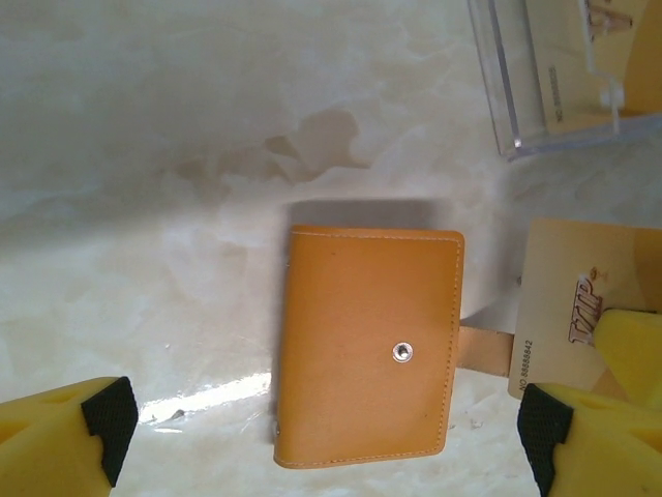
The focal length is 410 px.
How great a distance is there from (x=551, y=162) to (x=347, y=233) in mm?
122

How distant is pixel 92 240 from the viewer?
0.501ft

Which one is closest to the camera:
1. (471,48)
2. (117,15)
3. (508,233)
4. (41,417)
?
(41,417)

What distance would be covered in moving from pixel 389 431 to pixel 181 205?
5.14 inches

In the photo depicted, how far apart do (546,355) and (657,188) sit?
13.3cm

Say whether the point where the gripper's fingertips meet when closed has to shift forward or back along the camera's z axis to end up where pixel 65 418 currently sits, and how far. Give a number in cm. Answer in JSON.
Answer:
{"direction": "back", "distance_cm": 2.2}

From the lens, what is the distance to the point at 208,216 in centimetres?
16.3

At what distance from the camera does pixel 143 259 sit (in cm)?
15.9

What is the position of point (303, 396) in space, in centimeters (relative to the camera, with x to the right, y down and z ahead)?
(-0.9, 6.0, 17.0)

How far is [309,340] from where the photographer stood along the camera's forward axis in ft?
0.545

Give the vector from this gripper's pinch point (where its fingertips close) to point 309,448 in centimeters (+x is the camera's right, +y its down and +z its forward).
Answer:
(-0.7, 5.0, 8.0)

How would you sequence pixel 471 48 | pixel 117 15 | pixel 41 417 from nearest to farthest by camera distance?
pixel 41 417
pixel 117 15
pixel 471 48

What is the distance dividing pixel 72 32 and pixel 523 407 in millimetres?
181

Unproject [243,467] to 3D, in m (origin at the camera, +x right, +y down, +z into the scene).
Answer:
(-0.037, 0.098, 0.185)

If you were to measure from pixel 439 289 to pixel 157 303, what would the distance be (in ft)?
0.379

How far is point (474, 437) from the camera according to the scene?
219mm

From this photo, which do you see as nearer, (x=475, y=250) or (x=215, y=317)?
(x=215, y=317)

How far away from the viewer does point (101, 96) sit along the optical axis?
0.479ft

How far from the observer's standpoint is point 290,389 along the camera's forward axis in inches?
6.67

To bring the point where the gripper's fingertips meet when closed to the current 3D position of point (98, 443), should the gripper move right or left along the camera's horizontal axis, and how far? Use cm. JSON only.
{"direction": "left", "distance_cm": 4.6}

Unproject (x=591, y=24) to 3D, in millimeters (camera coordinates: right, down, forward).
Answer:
(109, -93, 164)

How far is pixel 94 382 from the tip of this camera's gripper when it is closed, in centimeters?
5.1

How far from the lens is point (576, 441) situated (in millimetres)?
75

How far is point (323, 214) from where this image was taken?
17.6 centimetres

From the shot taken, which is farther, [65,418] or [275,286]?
[275,286]

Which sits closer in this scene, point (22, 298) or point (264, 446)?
point (22, 298)

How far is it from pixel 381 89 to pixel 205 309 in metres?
0.119
